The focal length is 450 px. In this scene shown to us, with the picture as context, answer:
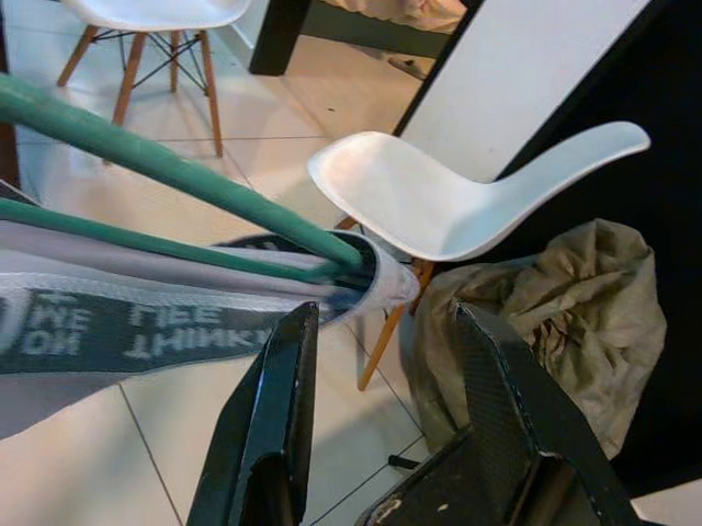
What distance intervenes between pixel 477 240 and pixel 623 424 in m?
0.42

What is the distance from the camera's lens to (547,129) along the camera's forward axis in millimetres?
967

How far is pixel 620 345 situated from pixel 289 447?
2.983 feet

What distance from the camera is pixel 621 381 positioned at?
0.77m

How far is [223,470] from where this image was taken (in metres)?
0.07

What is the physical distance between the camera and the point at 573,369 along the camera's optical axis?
0.80 m

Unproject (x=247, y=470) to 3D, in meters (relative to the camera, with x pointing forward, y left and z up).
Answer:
(0.065, 0.015, -0.031)

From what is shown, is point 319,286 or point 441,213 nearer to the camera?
point 319,286

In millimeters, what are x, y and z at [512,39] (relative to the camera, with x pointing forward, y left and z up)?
(974, -357, 483)

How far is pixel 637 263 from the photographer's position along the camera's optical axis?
895 millimetres

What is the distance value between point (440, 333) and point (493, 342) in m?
0.95

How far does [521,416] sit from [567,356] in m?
0.85

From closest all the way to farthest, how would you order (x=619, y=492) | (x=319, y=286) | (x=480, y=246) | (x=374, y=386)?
(x=619, y=492) < (x=319, y=286) < (x=480, y=246) < (x=374, y=386)

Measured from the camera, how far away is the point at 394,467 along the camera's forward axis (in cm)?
92.6

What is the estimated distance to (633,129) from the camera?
0.73 meters

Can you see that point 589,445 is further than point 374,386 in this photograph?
No

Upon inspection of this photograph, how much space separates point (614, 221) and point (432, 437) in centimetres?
60.9

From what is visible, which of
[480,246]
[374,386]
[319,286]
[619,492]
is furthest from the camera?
[374,386]

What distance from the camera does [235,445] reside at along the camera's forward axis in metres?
0.07

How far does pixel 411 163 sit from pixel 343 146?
167mm

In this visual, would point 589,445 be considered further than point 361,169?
No

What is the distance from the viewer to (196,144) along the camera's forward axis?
1270 mm

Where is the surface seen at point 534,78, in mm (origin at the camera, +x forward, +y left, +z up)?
(960, -400, 393)
